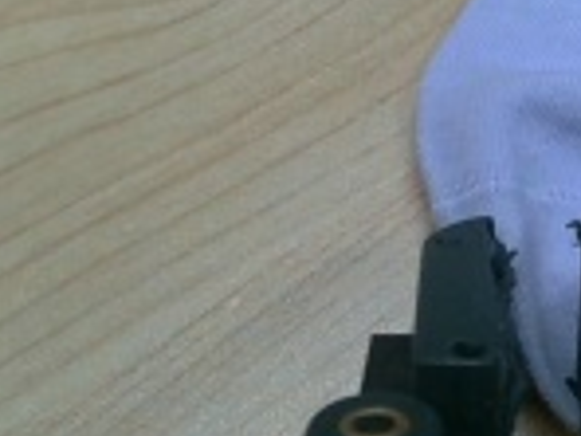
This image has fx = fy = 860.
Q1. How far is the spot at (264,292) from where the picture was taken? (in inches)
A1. 4.6 in

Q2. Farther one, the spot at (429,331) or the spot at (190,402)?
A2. the spot at (190,402)

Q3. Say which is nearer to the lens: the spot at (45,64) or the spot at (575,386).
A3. the spot at (575,386)

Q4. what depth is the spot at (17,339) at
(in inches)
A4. 4.6 in

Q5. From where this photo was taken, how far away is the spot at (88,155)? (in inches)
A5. 5.1 in

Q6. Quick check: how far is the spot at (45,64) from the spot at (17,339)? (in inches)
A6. 1.7 in

